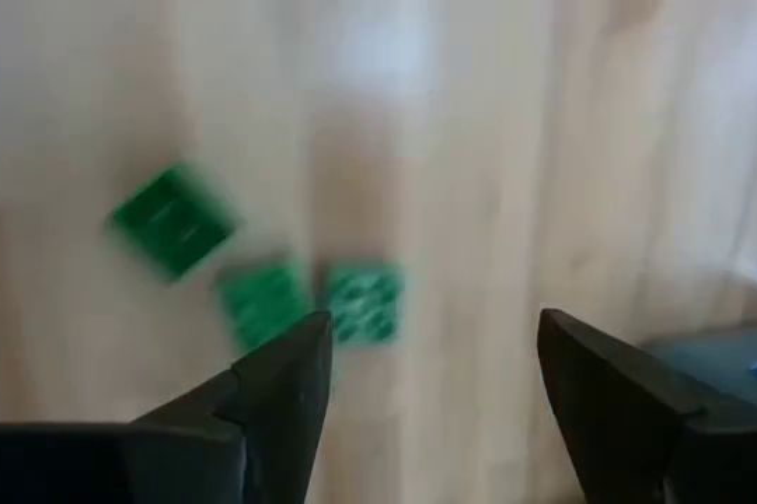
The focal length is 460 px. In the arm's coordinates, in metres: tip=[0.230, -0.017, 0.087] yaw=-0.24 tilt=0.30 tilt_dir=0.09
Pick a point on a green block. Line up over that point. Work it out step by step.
Green block: pixel (168, 219)
Where the gripper would land: (353, 241)
Gap right in the picture ≈ -0.069 m
Gap up in the picture ≈ 0.018 m
Picture right, in the arm's axes = (cos(yaw), sin(yaw)) = (cos(-0.24), sin(-0.24)) = (0.971, -0.238)
Picture up, in the arm's axes = (-sin(yaw), cos(yaw)) = (0.238, 0.971)
Move = gap right × picture right + gap up × picture up = -0.069 × (0.971, -0.238) + 0.018 × (0.238, 0.971) = (-0.063, 0.034) m
Target = tip + move = (0.230, -0.017) + (-0.063, 0.034) = (0.167, 0.017) m
Length of the move = √((-0.063)² + 0.034²) = 0.072 m
Lined up before the move (within 0.02 m)? 0.072 ≥ 0.02, so no
